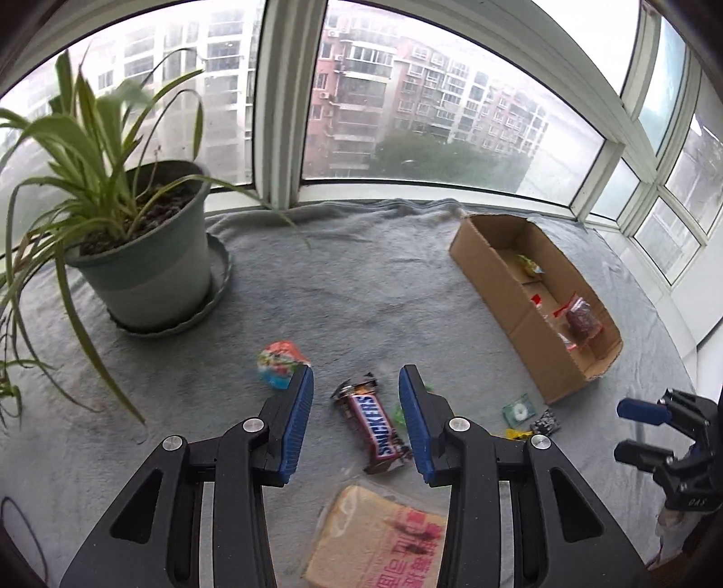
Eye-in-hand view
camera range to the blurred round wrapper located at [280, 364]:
8 inches
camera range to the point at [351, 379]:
9 inches
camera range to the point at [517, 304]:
11 inches
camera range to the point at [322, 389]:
9 inches
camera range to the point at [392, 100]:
13 inches
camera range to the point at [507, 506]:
7 inches
